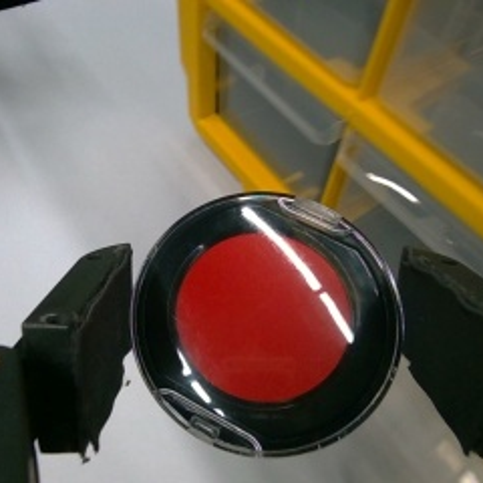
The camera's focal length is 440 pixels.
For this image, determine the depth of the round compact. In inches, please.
3.2 inches
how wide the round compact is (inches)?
2.0 inches
